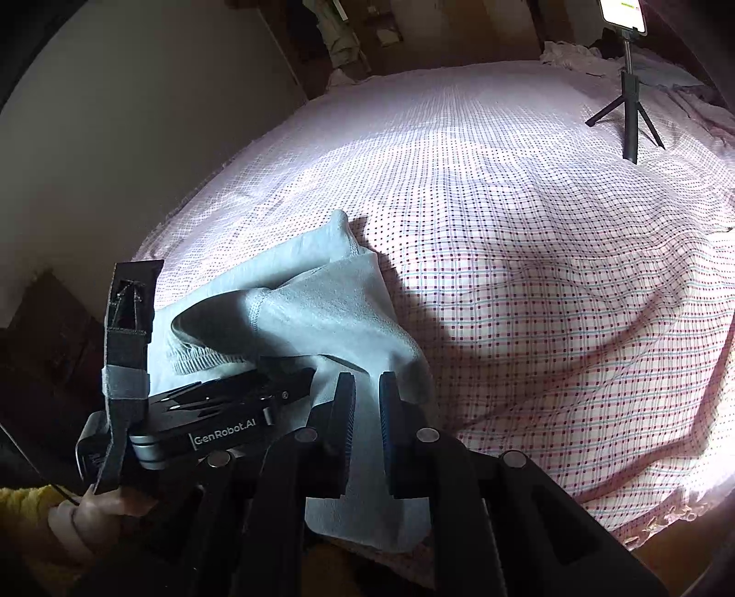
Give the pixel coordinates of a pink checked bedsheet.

column 551, row 284

